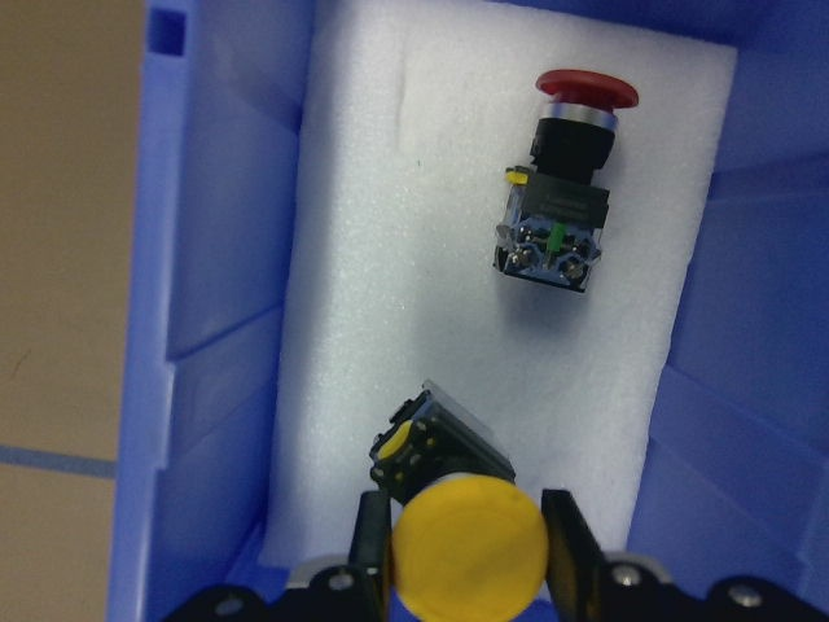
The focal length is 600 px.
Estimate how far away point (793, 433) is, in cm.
17.9
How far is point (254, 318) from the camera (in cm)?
22.5
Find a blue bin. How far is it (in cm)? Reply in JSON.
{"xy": [735, 480], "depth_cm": 20.2}
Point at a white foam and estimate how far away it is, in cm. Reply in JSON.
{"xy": [424, 103], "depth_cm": 24.8}
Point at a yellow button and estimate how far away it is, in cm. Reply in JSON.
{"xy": [470, 544], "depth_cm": 13.9}
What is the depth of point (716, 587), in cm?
10.8
